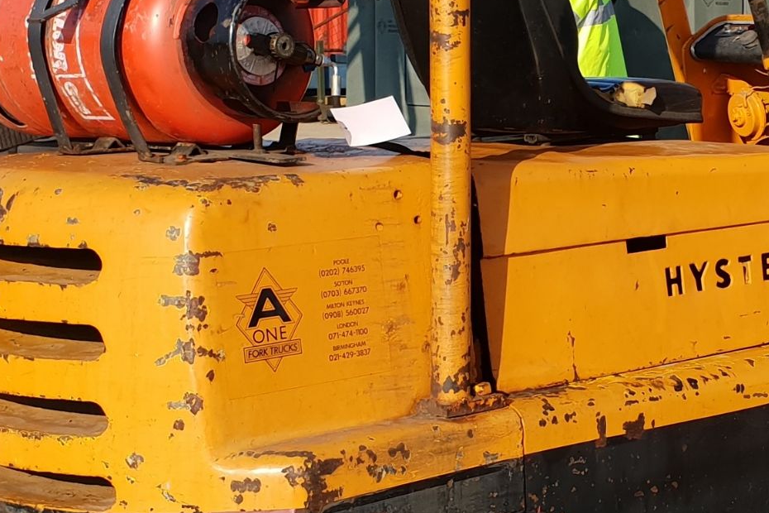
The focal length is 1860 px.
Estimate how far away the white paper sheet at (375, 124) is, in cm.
373.6
